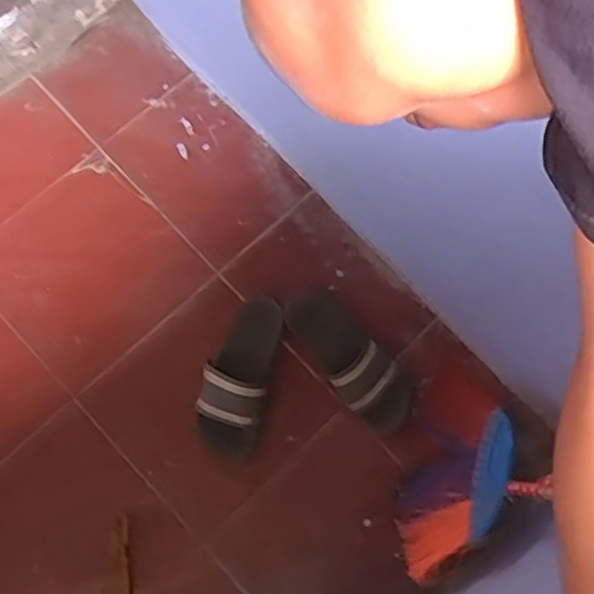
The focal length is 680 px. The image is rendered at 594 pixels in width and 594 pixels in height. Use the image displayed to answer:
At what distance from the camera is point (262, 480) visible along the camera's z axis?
3.728ft

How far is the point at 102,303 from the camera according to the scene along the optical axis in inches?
49.36

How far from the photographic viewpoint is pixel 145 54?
1.304m

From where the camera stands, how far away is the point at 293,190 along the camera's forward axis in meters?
1.237

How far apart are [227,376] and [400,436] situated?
0.993ft

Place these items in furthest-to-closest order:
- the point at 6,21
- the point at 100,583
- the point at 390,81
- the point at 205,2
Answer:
the point at 205,2
the point at 6,21
the point at 100,583
the point at 390,81

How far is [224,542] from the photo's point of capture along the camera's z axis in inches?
43.51

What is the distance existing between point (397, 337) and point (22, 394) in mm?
663

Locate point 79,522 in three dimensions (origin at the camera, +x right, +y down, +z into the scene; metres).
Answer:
(-0.352, 0.366, 1.105)

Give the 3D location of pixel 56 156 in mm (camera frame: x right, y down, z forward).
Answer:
(-462, -270, 1326)

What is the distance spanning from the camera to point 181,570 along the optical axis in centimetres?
108.7

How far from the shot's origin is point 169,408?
3.863ft

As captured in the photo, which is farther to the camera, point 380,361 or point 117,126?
point 117,126

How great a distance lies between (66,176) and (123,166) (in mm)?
110

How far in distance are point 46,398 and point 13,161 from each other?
46.3cm

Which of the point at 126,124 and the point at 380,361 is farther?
the point at 126,124

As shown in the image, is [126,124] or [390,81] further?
[126,124]

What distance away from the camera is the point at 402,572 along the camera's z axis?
111.3 cm

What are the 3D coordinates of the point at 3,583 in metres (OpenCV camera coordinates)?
(-0.474, 0.463, 1.100)

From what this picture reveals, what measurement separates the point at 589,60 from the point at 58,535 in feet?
3.642

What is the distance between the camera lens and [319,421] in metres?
1.153

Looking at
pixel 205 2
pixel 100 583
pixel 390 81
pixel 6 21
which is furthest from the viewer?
pixel 205 2

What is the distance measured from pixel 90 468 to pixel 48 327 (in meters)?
0.271
